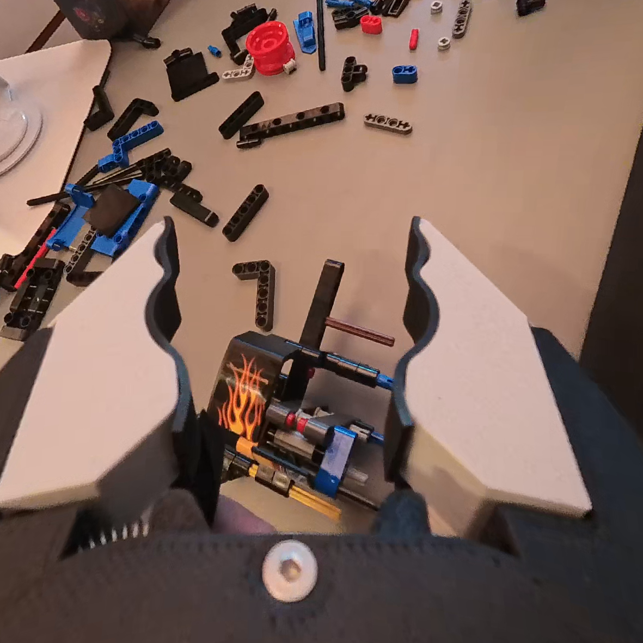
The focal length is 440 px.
> Taking 0.1 metres as the threshold, is the point at x=607, y=87 beyond it from the camera? True or false?
true
> Of the point at x=618, y=49 and the point at x=56, y=187, which is a longer way from the camera?
the point at x=56, y=187
> Tell me if the point at x=561, y=234 is farther away than the point at x=427, y=105. True or false?
false
> Which one is deeper in the image, the point at x=265, y=503 or the point at x=360, y=102?
the point at x=360, y=102
> Can you measure the point at x=265, y=503 to the point at x=561, y=234?
0.186 metres
